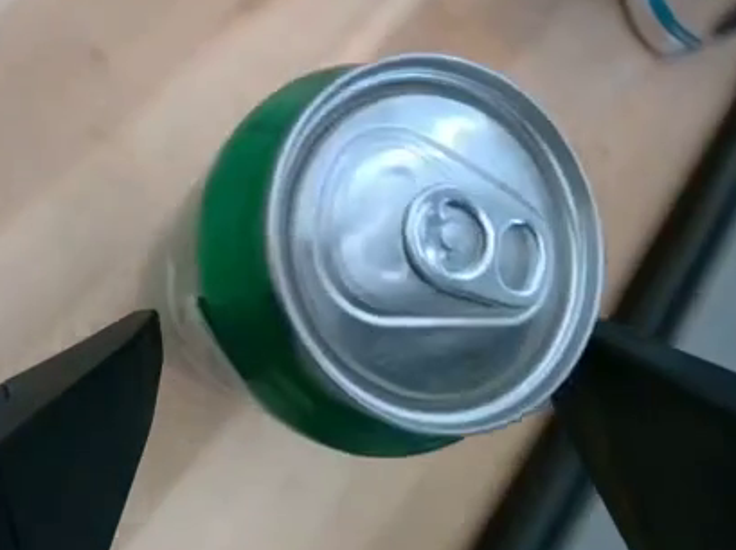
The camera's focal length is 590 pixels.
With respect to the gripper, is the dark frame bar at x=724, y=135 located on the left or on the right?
right
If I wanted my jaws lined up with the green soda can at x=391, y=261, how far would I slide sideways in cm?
right: 0.4
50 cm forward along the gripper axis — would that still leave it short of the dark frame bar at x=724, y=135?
No.
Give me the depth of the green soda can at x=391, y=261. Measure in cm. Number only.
8.4
